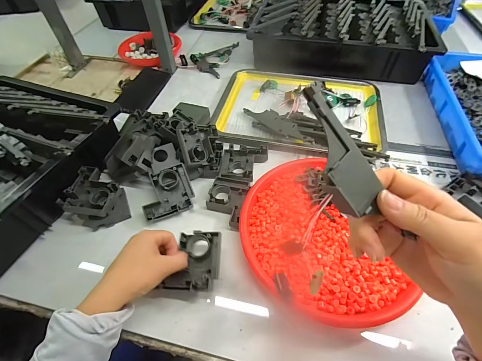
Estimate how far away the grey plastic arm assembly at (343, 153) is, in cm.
16.3
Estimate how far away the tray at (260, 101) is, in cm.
55.2
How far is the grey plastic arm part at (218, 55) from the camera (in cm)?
71.9
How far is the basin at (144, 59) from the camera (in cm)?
75.3
